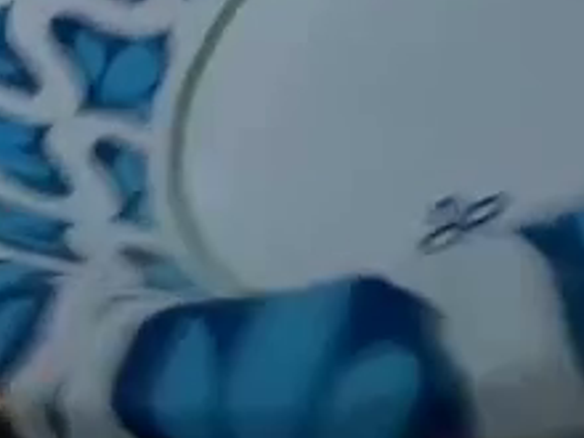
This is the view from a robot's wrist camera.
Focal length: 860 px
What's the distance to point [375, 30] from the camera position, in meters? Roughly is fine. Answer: The depth is 0.15 m.
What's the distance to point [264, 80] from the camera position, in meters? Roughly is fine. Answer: The depth is 0.15 m.
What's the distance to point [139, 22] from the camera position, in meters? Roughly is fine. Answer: The depth is 0.15 m.
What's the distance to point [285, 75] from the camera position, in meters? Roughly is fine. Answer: The depth is 0.15 m.
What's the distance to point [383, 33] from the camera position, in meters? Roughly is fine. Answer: The depth is 0.15 m.
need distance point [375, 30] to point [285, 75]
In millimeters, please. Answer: Close to 17 mm.
